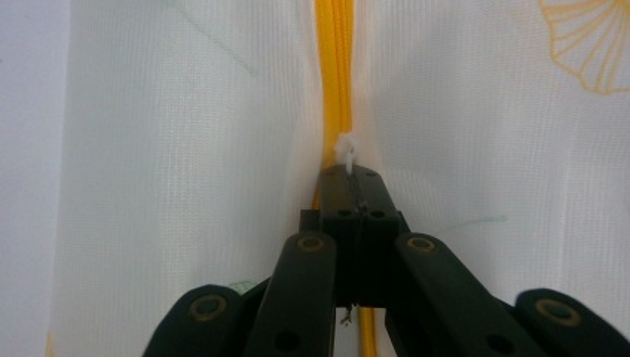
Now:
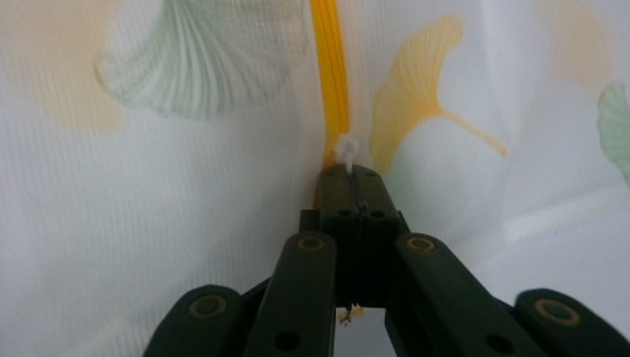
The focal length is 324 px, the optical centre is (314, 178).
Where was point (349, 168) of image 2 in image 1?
moved
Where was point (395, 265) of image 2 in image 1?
on the gripper
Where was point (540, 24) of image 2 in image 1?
out of view
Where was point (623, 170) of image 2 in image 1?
out of view
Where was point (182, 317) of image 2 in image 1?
on the gripper
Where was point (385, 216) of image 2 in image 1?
on the gripper
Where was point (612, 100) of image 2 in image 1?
out of view
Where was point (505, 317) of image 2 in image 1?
on the gripper
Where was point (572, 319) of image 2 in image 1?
on the gripper
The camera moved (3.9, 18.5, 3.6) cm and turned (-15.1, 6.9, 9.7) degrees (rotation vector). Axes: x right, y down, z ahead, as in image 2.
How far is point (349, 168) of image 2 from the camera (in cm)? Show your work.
In image 1: it moved, so can't triangulate
Depth by eye ≈ 10.6 cm
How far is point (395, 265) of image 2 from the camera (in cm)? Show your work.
In image 1: it moves with the camera, so can't triangulate
Depth by eye ≈ 7.2 cm
